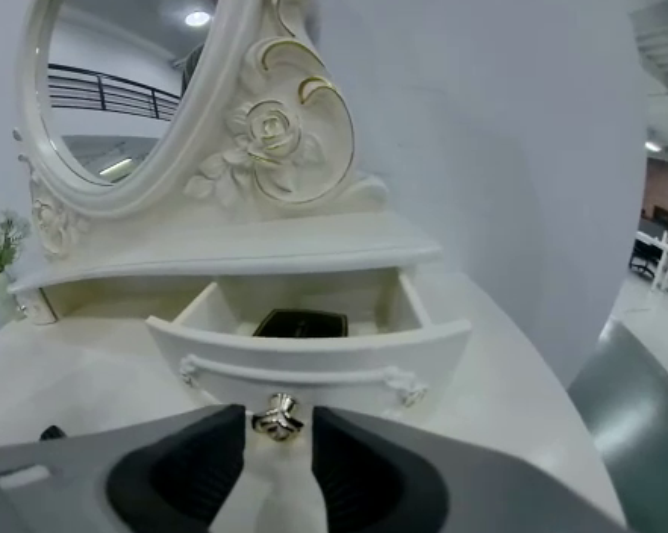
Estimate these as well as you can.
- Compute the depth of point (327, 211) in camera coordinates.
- About 0.269 meters.
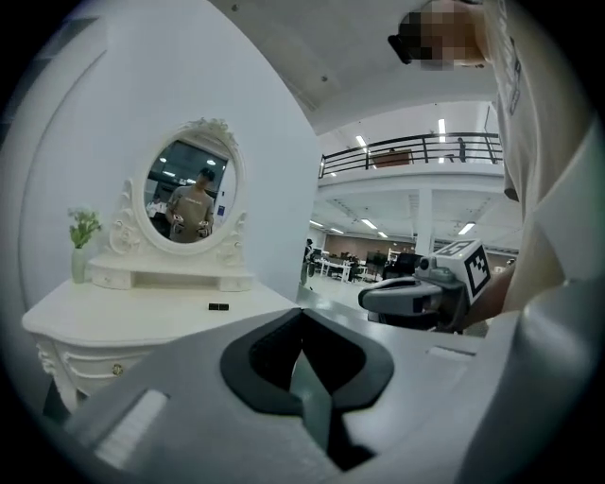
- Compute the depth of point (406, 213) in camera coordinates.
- About 3.544 meters.
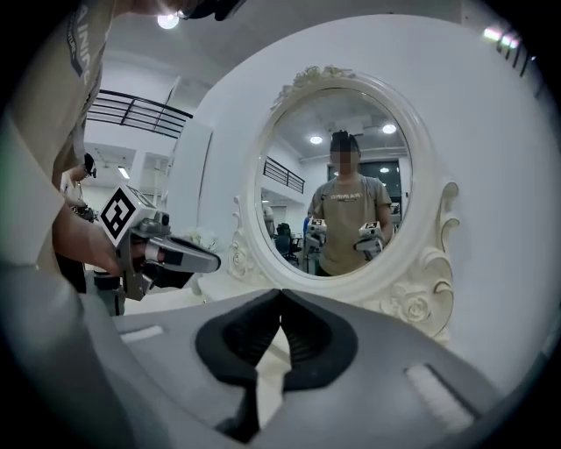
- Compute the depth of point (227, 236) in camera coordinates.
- About 0.538 meters.
